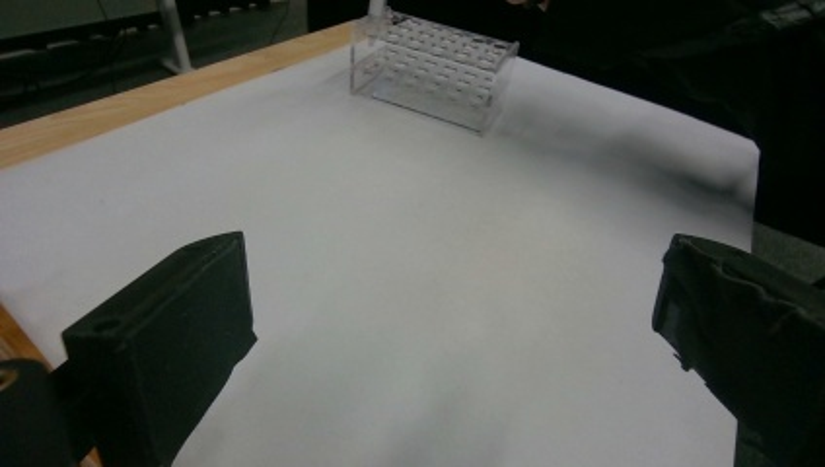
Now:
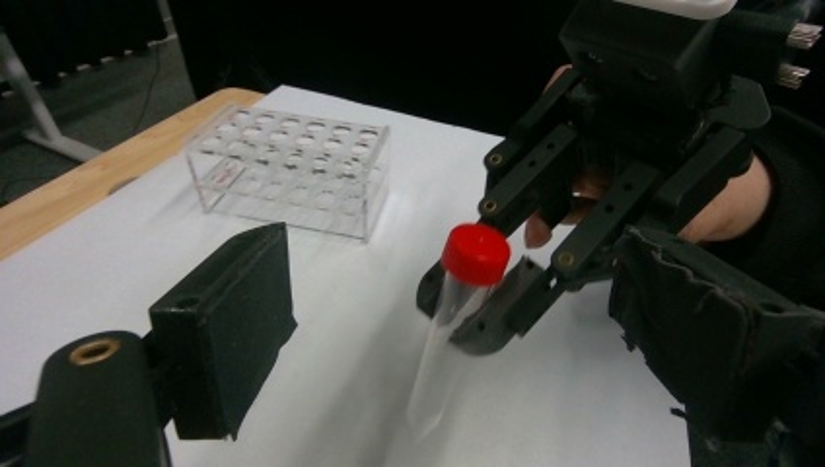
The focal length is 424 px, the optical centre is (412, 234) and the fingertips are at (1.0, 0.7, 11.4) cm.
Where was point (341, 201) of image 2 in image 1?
[469, 95]
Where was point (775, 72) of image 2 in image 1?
out of view
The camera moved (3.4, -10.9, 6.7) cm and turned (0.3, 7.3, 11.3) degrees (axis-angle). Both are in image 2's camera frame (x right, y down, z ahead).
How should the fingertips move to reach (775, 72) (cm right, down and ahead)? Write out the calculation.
Match in image 1: out of view, so can't triangulate
Depth ≈ 13.0 cm
Right of the camera = (x − centre x) × depth / focal length = (775 − 412) × 13.0 / 424 = 11.1 cm
Down from the camera = (y − centre y) × depth / focal length = (72 − 234) × 13.0 / 424 = -5.0 cm
Offset = (right, down, depth) − fingertips = (11.1, -5.0, 13.0) − (1.0, 0.7, 11.4) = (10.1, -5.7, 1.6) cm
Would the fingertips close on that exact spot? no
